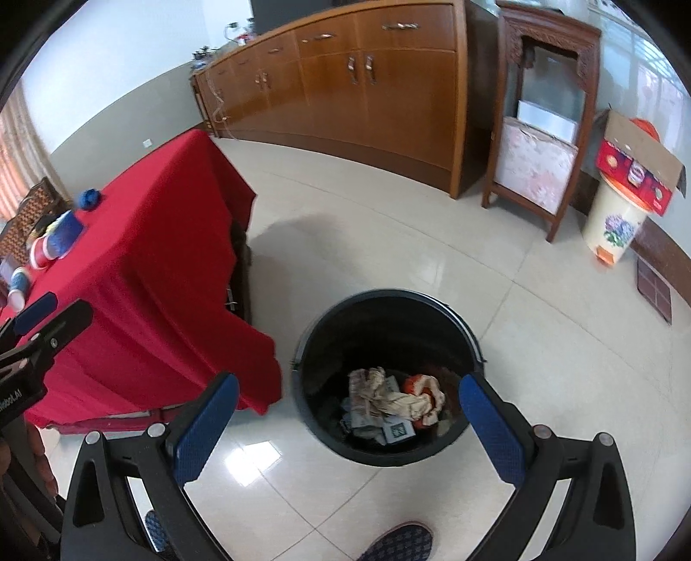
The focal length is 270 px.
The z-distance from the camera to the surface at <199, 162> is forty-five centimetres.
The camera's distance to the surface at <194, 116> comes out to two hundred one centimetres.
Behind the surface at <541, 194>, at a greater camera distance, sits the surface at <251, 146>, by ninety-two centimetres.
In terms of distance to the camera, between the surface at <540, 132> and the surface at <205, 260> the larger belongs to the surface at <540, 132>.
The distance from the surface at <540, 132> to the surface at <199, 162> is one hundred centimetres.
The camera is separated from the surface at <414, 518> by thirty-six centimetres.
